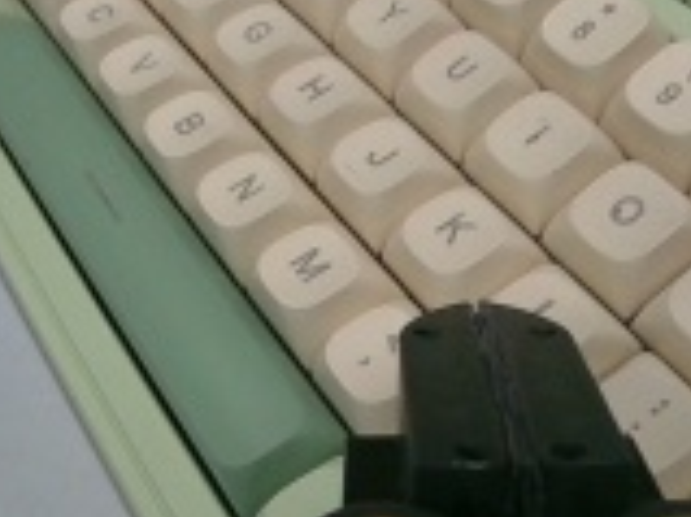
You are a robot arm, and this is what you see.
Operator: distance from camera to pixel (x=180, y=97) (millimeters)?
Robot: 159mm
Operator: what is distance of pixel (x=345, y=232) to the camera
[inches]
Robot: 5.4in
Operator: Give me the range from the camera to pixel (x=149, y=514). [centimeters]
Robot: 12.3cm
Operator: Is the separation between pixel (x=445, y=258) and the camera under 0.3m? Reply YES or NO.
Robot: YES
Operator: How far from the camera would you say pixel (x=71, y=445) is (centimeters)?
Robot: 15.9cm
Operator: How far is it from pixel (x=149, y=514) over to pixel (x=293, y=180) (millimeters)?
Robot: 53mm
